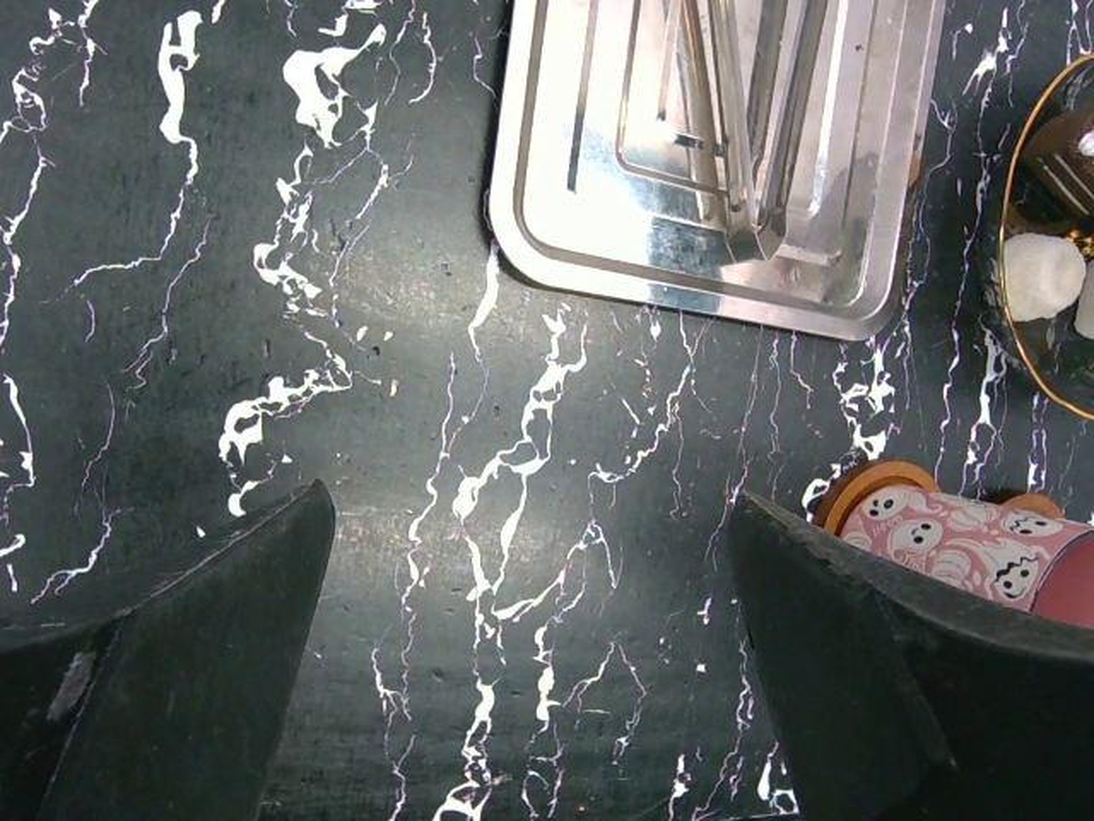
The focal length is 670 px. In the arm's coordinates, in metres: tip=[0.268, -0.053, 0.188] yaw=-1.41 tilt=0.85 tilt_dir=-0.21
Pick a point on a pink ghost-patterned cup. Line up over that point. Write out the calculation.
Pink ghost-patterned cup: pixel (1023, 560)
Going straight down, the gripper lands at: (390, 422)
Error right in the picture ≈ 0.264 m
Error up in the picture ≈ -0.062 m
Picture right, in the arm's axes = (cos(yaw), sin(yaw)) = (cos(-1.41), sin(-1.41)) = (0.160, -0.987)
Picture up, in the arm's axes = (-sin(yaw), cos(yaw)) = (0.987, 0.160)
Move = error right × picture right + error up × picture up = 0.264 × (0.160, -0.987) + (-0.062) × (0.987, 0.160) = (-0.019, -0.270) m
New position = tip + move = (0.268, -0.053) + (-0.019, -0.270) = (0.249, -0.323) m
Length of the move = √((-0.019)² + (-0.270)²) = 0.271 m
Lined up before the move (within 0.02 m)? 0.271 ≥ 0.02, so no
